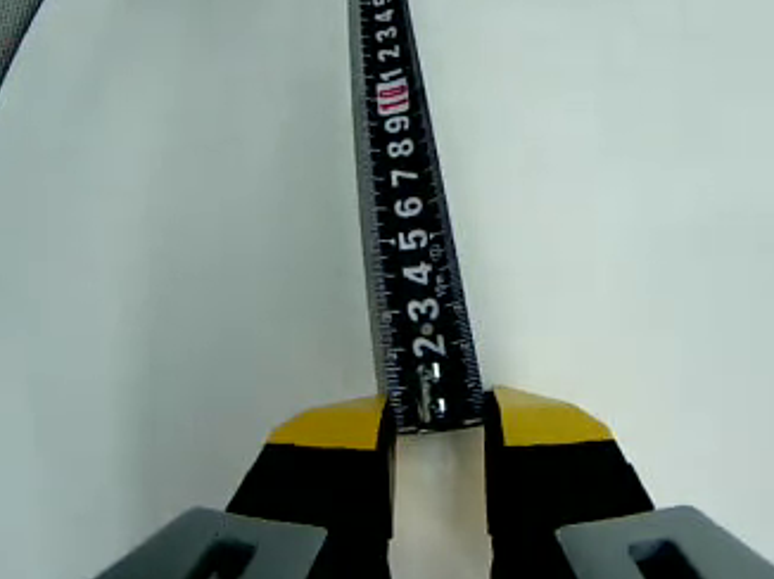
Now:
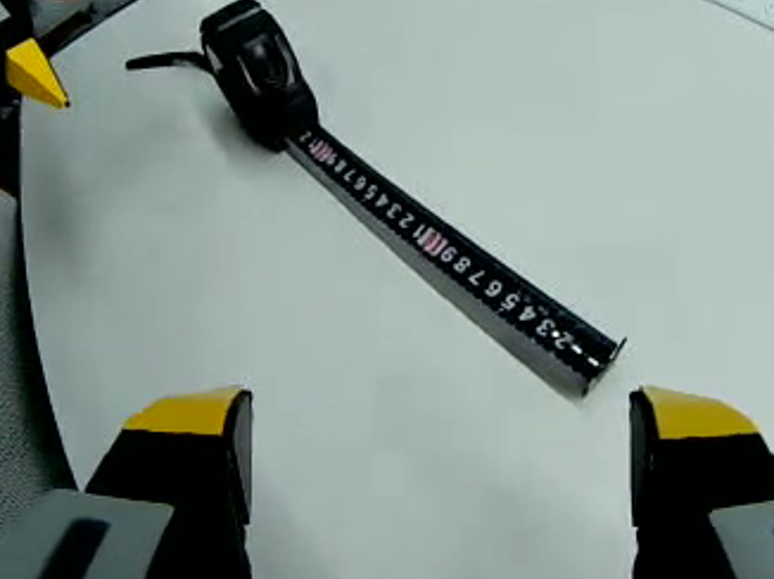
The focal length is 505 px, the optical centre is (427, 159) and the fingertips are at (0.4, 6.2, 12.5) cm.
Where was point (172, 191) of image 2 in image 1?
out of view
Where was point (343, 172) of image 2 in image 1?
out of view
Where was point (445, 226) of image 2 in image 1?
[419, 86]
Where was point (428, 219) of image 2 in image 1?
[410, 66]
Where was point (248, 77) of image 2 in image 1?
out of view
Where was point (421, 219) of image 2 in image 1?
[404, 61]
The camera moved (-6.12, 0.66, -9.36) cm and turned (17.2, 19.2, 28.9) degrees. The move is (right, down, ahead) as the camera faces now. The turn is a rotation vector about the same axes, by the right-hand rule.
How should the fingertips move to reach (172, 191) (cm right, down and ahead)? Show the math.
In image 1: out of view, so can't triangulate
Depth by eye ≈ 30.9 cm
Right of the camera ≈ -17.2 cm
Down from the camera ≈ 2.1 cm
From the fingertips = (right, down, depth) − fingertips = (-17.2, 2.1, 30.9) − (0.4, 6.2, 12.5) = (-17.6, -4.1, 18.4) cm
If I closed now, would that point be between the fingertips? no
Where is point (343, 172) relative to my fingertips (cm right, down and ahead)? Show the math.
In image 1: out of view, so can't triangulate
Depth by eye ≈ 28.5 cm
Right of the camera = (x − centre x) × depth / focal length = (343 − 427) × 28.5 / 505 = -4.7 cm
Down from the camera = (y − centre y) × depth / focal length = (172 − 159) × 28.5 / 505 = 0.7 cm
From the fingertips = (right, down, depth) − fingertips = (-4.7, 0.7, 28.5) − (0.4, 6.2, 12.5) = (-5.1, -5.5, 16.0) cm
If I closed now, would that point be between the fingertips? no
